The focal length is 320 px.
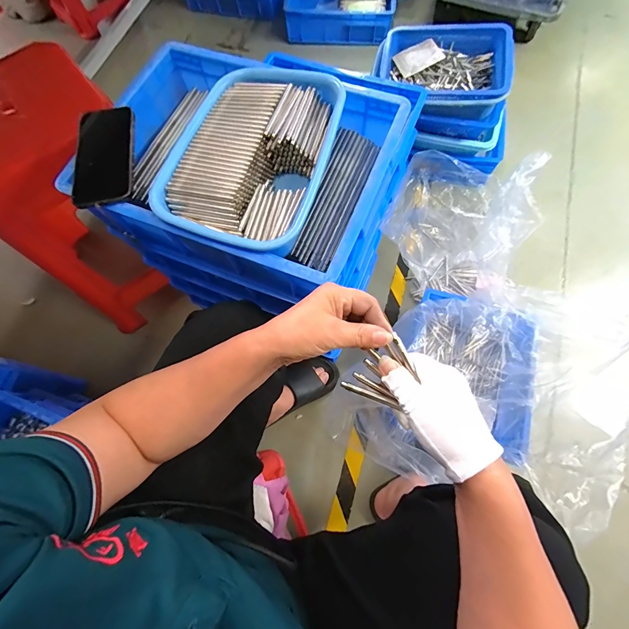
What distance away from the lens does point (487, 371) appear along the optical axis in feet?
2.047

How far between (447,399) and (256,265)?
0.313 meters

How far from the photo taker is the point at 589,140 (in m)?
1.027

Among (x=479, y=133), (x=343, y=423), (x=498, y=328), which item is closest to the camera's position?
(x=498, y=328)

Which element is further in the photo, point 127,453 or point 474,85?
point 474,85

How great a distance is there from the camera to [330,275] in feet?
1.209

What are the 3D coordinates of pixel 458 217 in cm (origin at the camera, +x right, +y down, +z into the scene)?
(43.2, -29.2, 96.3)

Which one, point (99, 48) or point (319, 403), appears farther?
point (99, 48)

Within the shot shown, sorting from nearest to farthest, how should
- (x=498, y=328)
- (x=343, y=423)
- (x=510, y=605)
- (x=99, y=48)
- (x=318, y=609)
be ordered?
(x=510, y=605) → (x=318, y=609) → (x=498, y=328) → (x=343, y=423) → (x=99, y=48)

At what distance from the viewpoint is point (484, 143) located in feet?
2.857

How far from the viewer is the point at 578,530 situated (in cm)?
51.9

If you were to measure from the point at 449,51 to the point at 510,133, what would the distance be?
1.190 feet

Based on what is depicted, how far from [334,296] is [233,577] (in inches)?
9.71

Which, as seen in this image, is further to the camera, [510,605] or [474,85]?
[474,85]

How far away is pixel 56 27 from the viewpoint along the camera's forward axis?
147.1 cm

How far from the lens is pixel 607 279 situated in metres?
0.920

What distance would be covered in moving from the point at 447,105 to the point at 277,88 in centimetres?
52.9

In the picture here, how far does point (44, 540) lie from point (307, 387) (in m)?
0.580

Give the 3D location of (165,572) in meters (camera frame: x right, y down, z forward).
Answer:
(-0.101, 0.175, 0.218)

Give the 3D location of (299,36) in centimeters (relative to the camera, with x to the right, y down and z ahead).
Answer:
(-5.9, -111.3, 128.6)

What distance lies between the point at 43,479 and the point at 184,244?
34.3cm

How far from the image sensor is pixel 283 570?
366 millimetres

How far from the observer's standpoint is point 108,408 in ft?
1.071
